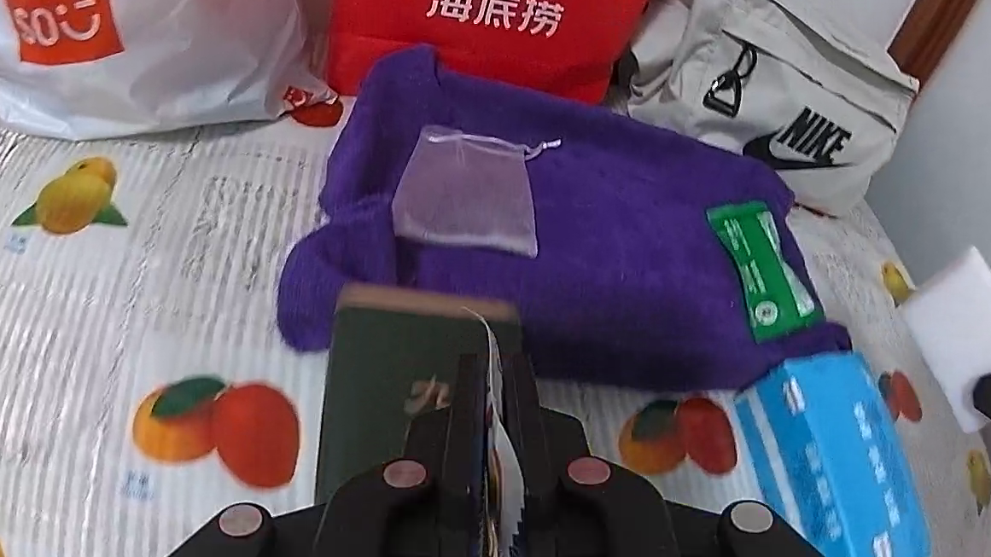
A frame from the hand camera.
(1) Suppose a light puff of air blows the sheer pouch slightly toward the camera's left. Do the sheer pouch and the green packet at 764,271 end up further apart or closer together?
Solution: Further apart.
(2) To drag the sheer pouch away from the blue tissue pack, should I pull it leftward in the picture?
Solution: Yes.
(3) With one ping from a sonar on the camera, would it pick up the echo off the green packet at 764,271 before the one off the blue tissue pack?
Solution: No.
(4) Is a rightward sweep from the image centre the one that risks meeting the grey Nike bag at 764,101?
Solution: Yes.
